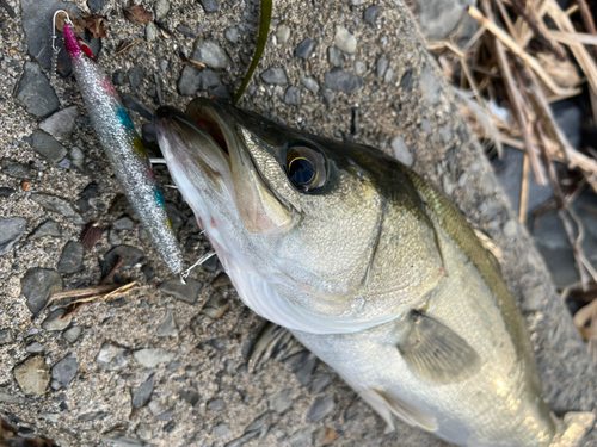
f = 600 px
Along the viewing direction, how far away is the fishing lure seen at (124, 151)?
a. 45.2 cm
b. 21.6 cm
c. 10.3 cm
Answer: b
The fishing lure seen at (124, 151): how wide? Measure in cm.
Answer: 1.3 cm.
